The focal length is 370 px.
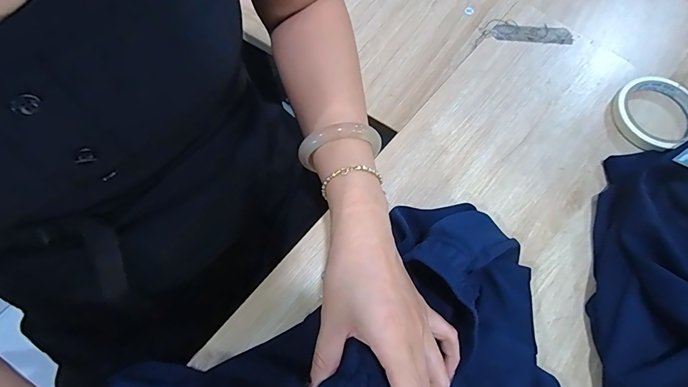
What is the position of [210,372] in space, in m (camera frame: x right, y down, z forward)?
(-0.112, 0.152, 0.316)

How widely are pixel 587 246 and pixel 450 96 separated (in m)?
0.214

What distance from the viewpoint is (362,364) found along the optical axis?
0.249 meters

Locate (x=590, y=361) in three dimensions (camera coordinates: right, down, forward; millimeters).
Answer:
(223, 151, 318)

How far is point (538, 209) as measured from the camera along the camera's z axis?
0.374 meters

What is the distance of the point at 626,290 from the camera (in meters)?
0.317

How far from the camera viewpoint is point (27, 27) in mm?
172

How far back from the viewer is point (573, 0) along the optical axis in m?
0.540

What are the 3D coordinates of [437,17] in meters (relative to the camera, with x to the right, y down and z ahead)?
(0.133, -0.247, 0.520)

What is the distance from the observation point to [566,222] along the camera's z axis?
366mm

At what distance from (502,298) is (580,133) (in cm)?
22.5

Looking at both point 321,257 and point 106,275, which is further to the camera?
point 321,257

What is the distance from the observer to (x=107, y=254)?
291 mm

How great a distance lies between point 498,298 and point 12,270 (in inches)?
16.40

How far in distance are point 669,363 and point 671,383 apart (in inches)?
0.60

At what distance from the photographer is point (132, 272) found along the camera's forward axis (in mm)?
300

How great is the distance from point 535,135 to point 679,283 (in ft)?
0.629

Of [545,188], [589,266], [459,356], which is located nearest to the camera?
[459,356]

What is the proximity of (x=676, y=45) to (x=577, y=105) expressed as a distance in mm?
237

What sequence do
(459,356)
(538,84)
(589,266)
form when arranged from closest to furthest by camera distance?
(459,356) < (589,266) < (538,84)

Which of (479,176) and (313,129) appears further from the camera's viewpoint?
(479,176)

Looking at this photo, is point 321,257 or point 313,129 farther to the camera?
point 321,257

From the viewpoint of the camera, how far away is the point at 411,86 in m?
0.475
